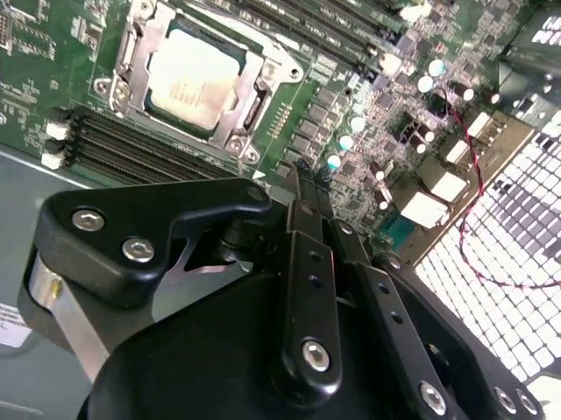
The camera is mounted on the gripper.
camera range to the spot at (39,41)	7.3in
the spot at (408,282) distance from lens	4.3in
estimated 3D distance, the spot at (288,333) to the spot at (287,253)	1.1in
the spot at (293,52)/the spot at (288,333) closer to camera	the spot at (288,333)
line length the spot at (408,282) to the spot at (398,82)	5.1in
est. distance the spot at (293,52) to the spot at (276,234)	4.7in
